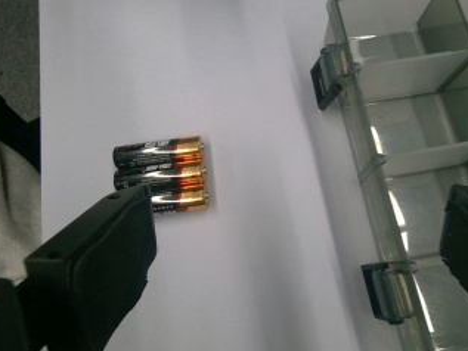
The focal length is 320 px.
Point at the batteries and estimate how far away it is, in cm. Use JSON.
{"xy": [161, 177], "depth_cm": 17.4}
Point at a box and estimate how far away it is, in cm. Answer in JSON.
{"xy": [458, 95], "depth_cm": 18.1}
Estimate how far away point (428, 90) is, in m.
0.194
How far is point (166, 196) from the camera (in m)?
0.171
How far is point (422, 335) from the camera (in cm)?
12.9
